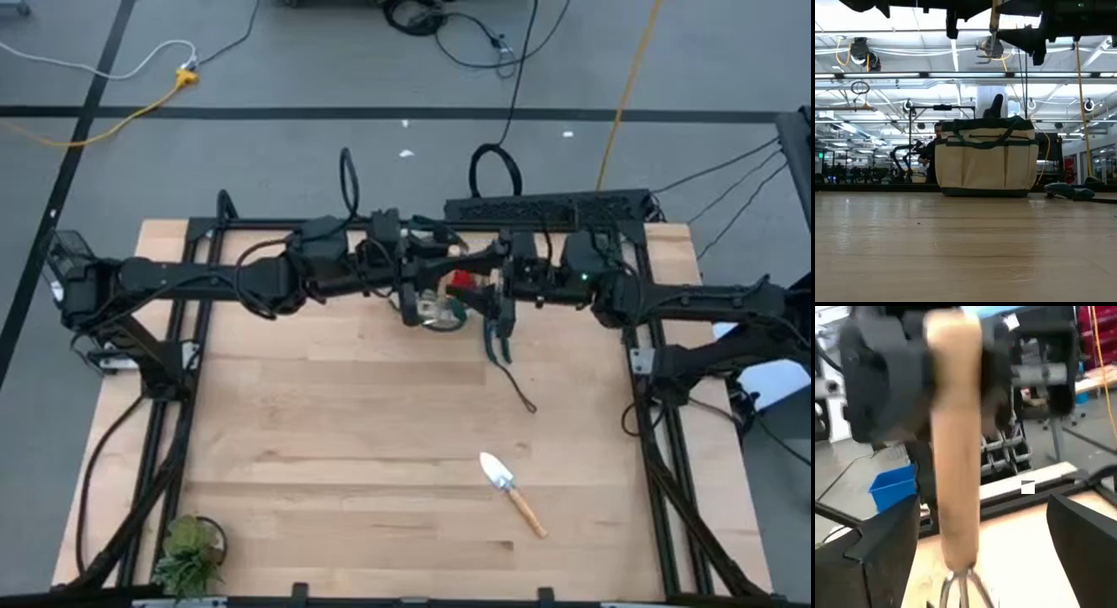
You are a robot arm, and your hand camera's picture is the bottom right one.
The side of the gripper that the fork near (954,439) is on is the left.
